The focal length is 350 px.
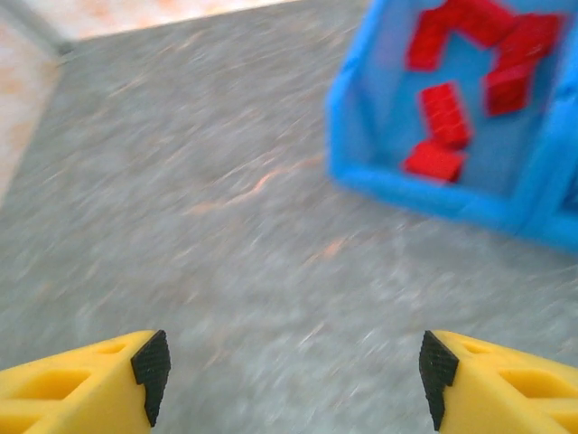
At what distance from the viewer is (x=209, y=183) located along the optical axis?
0.418 m

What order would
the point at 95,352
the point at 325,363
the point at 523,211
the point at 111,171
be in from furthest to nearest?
the point at 111,171 → the point at 325,363 → the point at 523,211 → the point at 95,352

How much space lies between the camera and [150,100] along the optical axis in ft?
1.670

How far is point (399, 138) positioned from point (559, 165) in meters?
0.160

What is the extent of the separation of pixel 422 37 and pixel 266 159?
20.7 centimetres

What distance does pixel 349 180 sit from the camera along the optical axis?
0.984 ft

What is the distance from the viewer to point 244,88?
0.454 meters

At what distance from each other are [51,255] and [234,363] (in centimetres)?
31.3

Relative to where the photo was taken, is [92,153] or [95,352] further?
[92,153]

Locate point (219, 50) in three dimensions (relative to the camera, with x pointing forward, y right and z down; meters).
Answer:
(0.497, -0.105, -0.232)

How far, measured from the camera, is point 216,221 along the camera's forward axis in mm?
396

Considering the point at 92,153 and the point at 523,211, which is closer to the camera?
the point at 523,211

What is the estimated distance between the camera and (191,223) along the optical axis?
40.6 centimetres

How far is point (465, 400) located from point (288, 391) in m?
0.266

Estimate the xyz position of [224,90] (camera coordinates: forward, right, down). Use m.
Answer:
(0.465, -0.090, -0.162)

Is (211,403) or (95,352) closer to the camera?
(95,352)

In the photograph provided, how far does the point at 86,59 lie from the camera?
2.004ft

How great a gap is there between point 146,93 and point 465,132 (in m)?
0.436

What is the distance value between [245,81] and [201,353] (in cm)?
33.0

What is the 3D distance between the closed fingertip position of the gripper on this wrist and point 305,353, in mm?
237

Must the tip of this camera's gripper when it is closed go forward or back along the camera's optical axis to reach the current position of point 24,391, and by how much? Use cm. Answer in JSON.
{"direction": "back", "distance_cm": 2.9}

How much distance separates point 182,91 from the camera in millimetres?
492

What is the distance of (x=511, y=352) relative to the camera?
0.076 m

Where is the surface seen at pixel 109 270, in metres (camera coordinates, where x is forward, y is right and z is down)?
(0.424, -0.221, 0.068)

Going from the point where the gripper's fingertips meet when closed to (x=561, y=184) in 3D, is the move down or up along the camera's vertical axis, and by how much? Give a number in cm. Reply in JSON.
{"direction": "up", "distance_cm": 5.3}

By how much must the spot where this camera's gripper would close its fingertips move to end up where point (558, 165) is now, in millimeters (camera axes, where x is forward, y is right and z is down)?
(113, 156, -64)

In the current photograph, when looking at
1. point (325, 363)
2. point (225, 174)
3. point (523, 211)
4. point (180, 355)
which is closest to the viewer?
point (523, 211)
